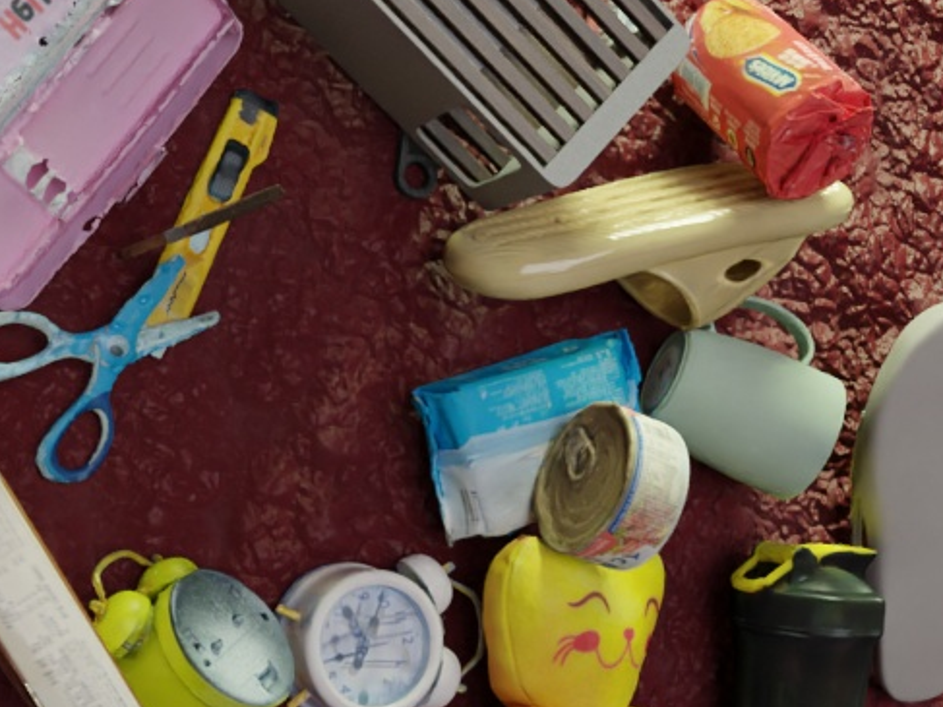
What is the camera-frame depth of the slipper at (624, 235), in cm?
104.6
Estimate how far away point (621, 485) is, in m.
0.94
